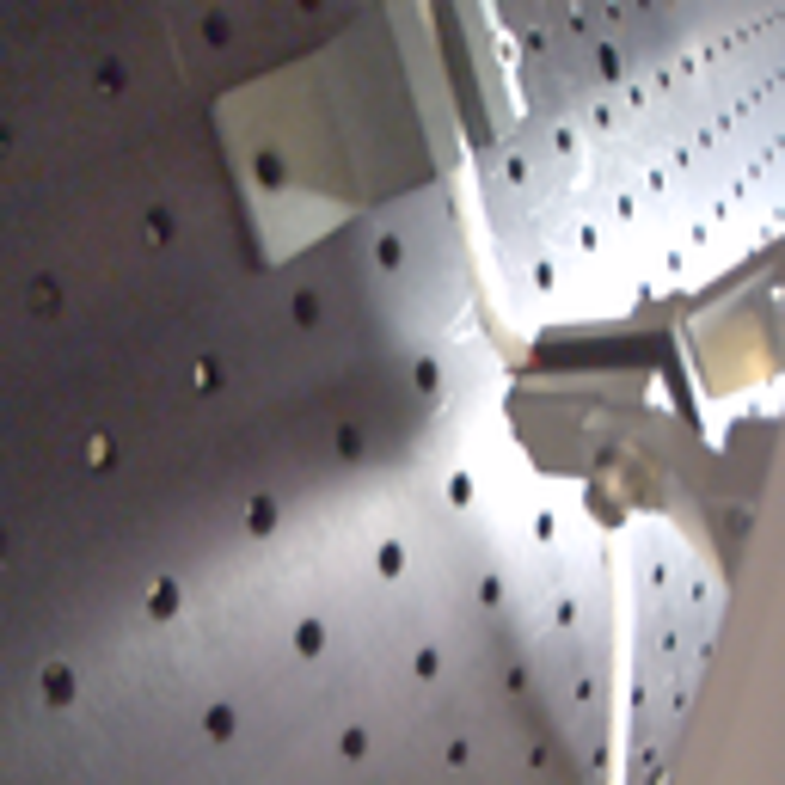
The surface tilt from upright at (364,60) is 0 degrees.
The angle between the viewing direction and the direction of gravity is 35 degrees.
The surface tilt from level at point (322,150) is 1 degree.
